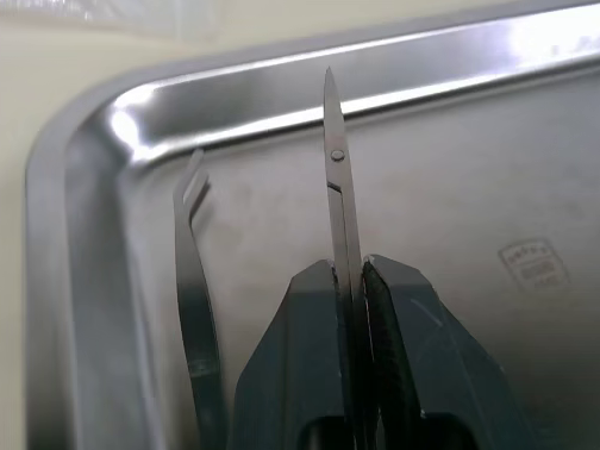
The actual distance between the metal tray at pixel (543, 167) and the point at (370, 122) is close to 7.8 centimeters.
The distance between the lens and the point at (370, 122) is 21.6 centimeters.
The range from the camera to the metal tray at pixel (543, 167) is 20.2 centimeters.
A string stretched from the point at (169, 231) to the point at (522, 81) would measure 18.3 centimeters.
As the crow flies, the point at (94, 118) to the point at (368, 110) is 11.5 centimeters.
